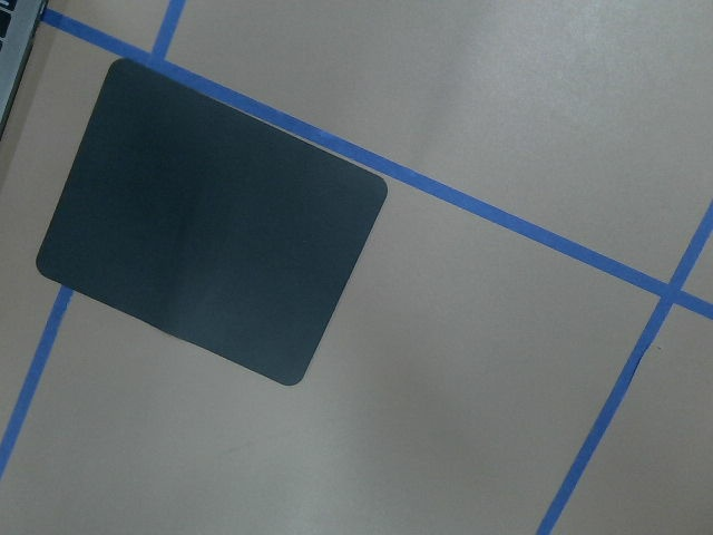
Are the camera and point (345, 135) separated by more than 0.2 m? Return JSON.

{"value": true}

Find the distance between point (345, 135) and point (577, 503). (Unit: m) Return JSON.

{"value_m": 0.320}

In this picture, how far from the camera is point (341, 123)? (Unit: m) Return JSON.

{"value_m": 0.354}

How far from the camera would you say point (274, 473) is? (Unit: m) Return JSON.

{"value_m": 0.385}

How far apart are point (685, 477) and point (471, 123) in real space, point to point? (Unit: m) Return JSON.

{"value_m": 0.305}

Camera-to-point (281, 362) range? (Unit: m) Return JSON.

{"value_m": 0.375}

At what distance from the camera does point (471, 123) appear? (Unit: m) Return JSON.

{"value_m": 0.352}

